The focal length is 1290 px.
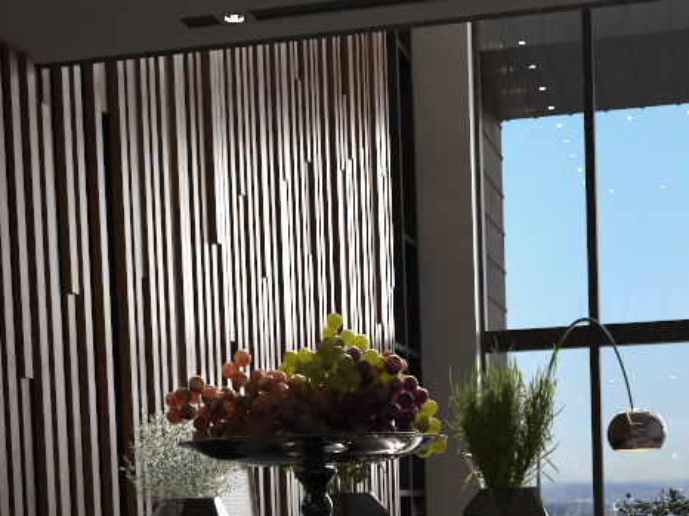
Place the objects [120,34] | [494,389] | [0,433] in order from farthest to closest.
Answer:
[120,34] → [0,433] → [494,389]

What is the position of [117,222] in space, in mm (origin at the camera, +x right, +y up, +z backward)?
(-787, 108, -4758)

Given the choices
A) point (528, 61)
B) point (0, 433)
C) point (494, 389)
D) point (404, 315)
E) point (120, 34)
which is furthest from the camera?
point (528, 61)

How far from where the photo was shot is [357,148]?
311 inches

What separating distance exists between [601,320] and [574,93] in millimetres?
1682

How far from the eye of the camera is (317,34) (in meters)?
4.15

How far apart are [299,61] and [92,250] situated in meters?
2.69

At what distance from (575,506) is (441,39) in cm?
359

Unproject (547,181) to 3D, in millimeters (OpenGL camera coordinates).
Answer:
(1528, 564, -10049)

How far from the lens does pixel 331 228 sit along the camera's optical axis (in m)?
7.27

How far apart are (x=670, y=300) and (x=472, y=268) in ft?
4.88

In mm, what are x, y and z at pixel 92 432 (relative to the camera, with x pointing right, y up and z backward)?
(-836, -573, -4349)

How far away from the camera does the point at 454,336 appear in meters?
9.78

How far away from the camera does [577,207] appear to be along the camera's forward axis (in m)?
9.95

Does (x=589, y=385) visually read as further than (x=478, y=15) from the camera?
Yes

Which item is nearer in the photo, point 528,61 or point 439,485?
point 439,485

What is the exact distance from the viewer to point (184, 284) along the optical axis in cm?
521

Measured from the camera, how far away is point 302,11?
157 inches

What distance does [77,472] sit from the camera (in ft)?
13.9

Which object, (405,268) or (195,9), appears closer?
(195,9)

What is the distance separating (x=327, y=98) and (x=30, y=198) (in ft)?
11.1

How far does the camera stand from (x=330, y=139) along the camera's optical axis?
7.41 metres

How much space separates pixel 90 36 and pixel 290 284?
2.54m
